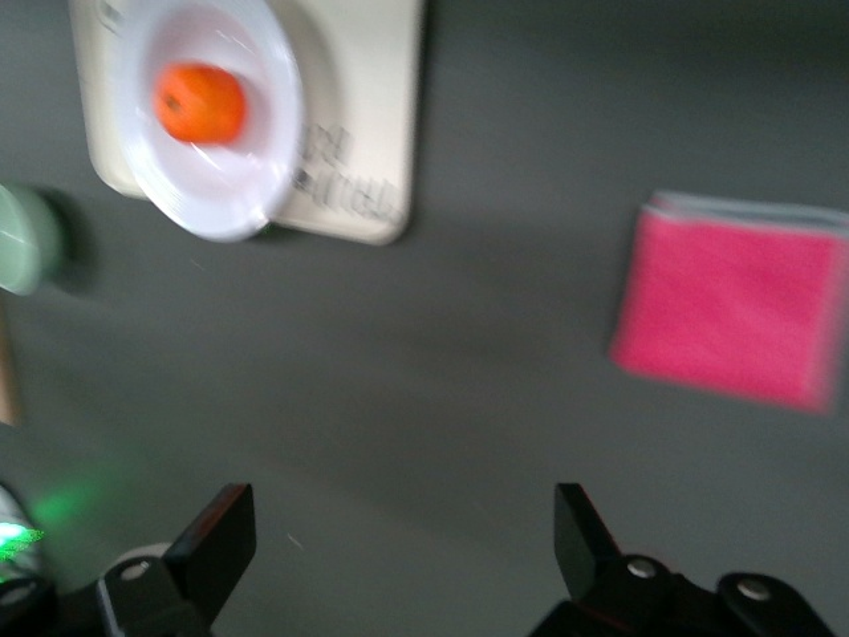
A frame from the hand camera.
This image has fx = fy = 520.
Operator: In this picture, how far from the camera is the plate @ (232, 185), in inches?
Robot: 18.9 in.
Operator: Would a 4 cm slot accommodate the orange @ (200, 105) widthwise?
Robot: No.
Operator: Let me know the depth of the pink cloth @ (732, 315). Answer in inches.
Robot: 12.7 in.
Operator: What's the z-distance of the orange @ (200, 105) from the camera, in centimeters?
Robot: 41.8 cm.
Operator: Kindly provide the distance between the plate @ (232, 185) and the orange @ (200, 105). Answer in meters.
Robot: 0.079 m.
